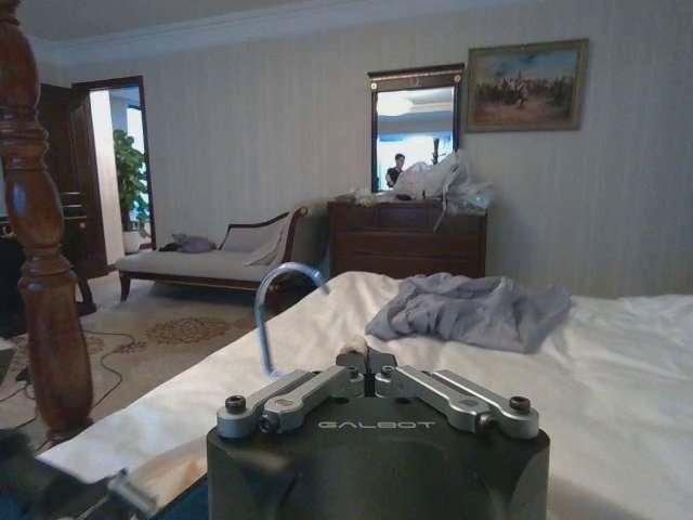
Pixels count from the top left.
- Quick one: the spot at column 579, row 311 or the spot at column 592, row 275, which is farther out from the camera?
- the spot at column 592, row 275
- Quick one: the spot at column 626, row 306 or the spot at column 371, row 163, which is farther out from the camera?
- the spot at column 371, row 163
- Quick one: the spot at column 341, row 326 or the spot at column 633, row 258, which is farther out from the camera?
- the spot at column 633, row 258
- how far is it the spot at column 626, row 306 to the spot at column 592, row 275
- 2.04 m
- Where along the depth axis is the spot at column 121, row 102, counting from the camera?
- 4.45 m
